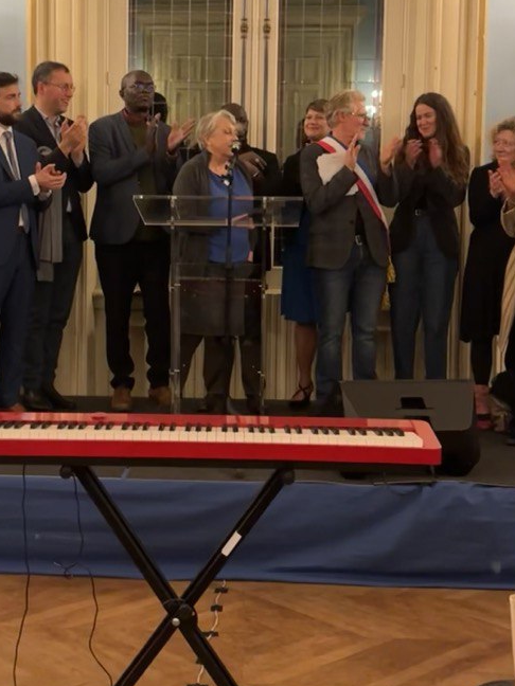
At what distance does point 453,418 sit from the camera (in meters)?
4.74

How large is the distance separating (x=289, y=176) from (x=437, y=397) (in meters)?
1.48

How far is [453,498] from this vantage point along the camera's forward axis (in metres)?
4.43

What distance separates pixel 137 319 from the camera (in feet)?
20.8

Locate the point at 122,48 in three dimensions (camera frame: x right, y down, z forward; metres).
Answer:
(-0.69, -1.51, 6.47)

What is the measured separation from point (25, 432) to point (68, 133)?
9.06 ft

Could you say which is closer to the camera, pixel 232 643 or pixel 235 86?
pixel 232 643

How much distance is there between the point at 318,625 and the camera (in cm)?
404

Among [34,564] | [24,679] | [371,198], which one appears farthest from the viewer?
[371,198]

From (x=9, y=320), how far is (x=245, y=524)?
255cm

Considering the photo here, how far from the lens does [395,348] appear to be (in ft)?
19.4

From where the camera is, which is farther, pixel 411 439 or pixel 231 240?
pixel 231 240

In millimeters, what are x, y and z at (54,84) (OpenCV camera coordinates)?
(-872, -1113, 5423)

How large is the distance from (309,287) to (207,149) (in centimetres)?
93

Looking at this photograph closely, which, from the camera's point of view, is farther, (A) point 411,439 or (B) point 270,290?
(B) point 270,290

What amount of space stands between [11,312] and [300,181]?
1.39m

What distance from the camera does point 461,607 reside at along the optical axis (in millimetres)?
4252

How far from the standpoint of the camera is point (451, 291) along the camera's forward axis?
578cm

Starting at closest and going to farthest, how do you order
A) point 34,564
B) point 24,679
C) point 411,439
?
point 411,439 → point 24,679 → point 34,564

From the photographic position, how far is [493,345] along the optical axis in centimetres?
618

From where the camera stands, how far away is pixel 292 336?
21.0ft

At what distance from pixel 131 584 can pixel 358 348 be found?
176 cm

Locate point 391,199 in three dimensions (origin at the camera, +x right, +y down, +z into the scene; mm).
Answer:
(597, -641, 5708)
